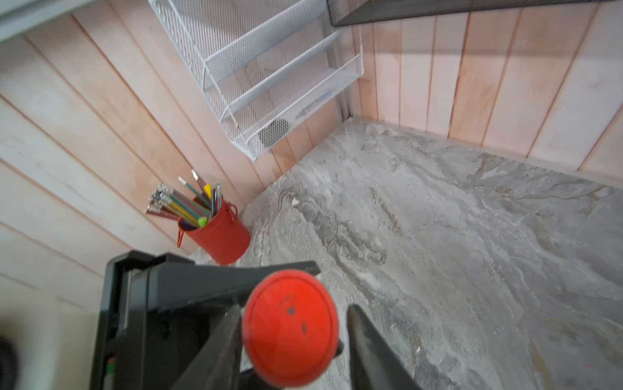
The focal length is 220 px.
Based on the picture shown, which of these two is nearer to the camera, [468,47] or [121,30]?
[121,30]

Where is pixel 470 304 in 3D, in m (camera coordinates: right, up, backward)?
(0.205, -0.132, -0.306)

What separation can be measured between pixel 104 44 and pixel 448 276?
0.633 meters

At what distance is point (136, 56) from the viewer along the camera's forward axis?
1.218 ft

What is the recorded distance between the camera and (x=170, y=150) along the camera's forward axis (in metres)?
0.459

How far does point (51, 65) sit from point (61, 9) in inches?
3.13

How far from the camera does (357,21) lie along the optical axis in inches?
14.71

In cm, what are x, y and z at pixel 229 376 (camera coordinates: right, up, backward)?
(-2.9, -5.9, -7.6)

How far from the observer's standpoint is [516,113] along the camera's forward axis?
1.361 feet

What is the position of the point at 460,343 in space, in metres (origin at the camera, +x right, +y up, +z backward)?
(0.179, -0.167, -0.284)

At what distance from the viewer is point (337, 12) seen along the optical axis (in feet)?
1.312

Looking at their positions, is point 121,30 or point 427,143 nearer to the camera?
point 121,30

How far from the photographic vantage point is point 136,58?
0.371m

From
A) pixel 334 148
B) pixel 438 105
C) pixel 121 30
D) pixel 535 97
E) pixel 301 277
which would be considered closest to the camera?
pixel 301 277

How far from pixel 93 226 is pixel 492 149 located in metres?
0.800

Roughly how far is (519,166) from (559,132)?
6.8 cm

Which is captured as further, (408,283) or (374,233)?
(374,233)

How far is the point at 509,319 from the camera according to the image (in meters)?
0.287

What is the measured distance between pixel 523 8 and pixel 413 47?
0.164 m

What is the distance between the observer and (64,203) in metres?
0.380

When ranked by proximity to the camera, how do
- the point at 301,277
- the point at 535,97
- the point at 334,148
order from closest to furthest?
the point at 301,277, the point at 535,97, the point at 334,148

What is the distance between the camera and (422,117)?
544mm

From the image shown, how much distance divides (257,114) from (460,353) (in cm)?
53.9
